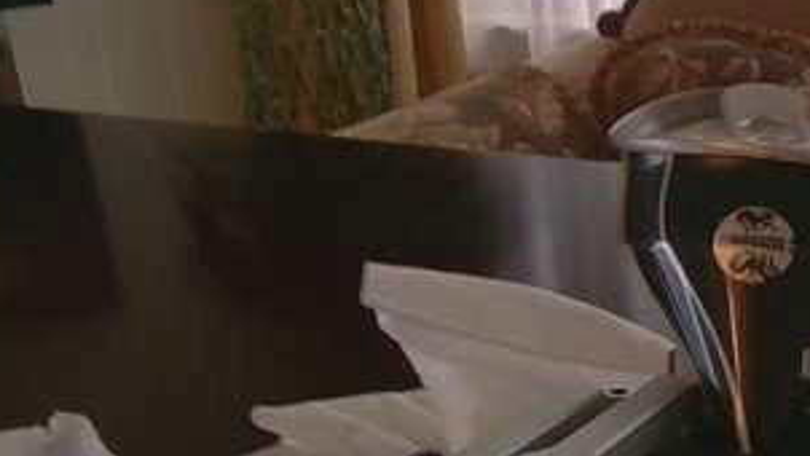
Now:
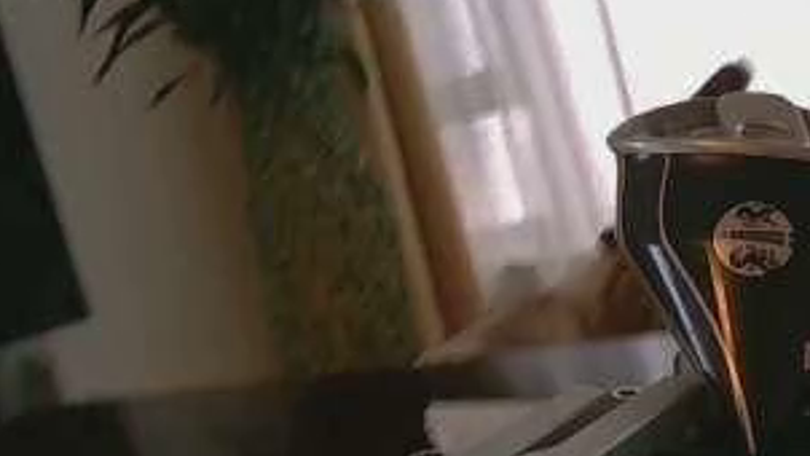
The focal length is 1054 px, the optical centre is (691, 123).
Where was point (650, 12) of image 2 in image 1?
out of view
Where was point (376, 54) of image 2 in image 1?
out of view
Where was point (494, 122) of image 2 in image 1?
out of view
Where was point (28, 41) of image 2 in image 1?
out of view
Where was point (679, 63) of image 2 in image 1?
out of view
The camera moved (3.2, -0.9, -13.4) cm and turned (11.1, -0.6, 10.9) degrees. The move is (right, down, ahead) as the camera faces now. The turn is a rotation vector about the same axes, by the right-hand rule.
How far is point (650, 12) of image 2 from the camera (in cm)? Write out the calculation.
Same point in image 1: out of view, so can't triangulate
Depth ≈ 259.0 cm
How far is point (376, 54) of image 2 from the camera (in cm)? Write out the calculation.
Same point in image 1: out of view, so can't triangulate
Depth ≈ 281.5 cm
